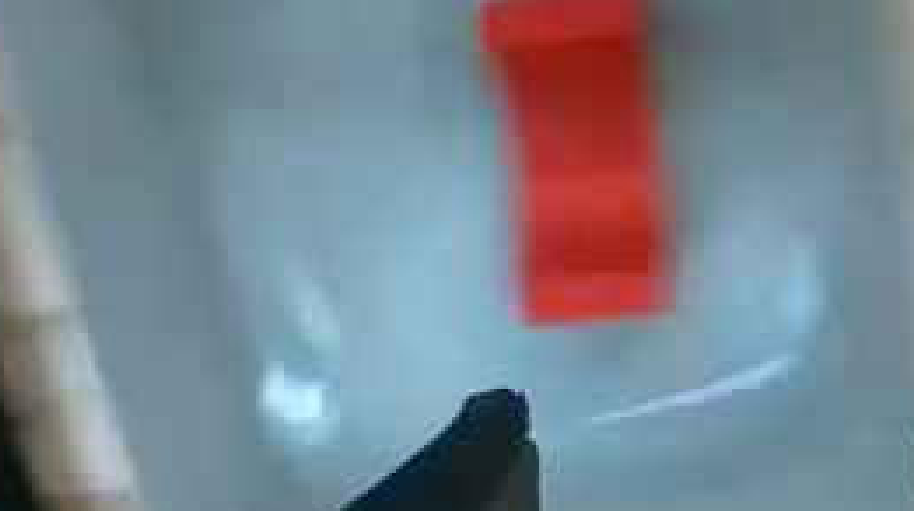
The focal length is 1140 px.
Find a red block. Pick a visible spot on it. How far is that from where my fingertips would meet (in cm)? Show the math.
Where the fingertips would meet: pixel (734, 443), depth ≈ 11.0 cm
Red block: pixel (583, 159), depth ≈ 22.0 cm
Ahead = object depth - fingertip depth = 22.0 - 11.0 = 11.0 cm
Right of the fingertips ≈ -1.9 cm
Down from the fingertips ≈ -3.6 cm
Total distance = √(ahead² + right² + down²) = √(11.0² + (-1.9)² + (-3.6)²) = 11.7 cm
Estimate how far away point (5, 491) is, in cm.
24.8
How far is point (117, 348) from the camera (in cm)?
20.4
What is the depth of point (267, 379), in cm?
24.7
